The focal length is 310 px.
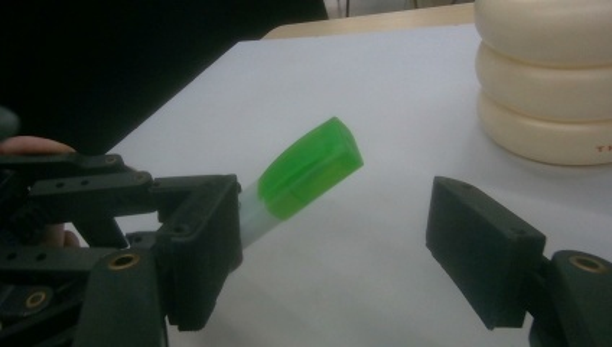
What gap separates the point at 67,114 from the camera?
64.0cm

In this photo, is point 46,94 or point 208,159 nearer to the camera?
point 208,159

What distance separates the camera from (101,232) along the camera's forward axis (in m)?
0.16

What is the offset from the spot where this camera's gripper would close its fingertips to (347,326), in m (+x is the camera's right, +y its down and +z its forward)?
(0.014, 0.075, 0.060)

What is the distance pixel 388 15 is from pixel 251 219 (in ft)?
1.45

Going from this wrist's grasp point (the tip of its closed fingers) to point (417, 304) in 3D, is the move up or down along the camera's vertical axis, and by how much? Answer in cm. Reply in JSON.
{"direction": "down", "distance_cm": 6.1}

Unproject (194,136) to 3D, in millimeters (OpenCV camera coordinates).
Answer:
(-139, -47, 392)

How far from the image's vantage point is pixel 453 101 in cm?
25.7

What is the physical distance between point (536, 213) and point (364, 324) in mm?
114

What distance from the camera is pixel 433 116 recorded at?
25.5cm

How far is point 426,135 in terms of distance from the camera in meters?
0.24

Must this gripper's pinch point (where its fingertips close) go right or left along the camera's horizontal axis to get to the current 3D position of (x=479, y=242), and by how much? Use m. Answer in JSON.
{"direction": "right", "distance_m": 0.035}

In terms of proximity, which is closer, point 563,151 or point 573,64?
point 573,64

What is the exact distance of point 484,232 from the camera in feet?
0.25

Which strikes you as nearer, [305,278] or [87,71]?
[305,278]

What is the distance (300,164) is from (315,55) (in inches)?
13.26

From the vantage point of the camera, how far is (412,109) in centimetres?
27.1

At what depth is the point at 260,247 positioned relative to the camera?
9.15 inches

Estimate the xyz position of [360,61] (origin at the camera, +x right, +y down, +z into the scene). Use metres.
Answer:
(0.063, -0.130, 0.359)

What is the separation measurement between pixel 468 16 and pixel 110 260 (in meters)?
0.44

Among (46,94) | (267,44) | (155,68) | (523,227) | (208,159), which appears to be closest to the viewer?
(523,227)

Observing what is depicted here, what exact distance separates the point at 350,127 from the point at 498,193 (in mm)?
134

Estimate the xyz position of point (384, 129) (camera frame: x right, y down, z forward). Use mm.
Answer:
(68, -38, 267)

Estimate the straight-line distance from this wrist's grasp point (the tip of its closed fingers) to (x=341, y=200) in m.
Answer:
0.12

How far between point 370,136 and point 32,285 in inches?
9.08

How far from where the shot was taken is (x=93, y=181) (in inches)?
5.58

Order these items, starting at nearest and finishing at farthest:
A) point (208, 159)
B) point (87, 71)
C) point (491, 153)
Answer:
point (491, 153)
point (208, 159)
point (87, 71)
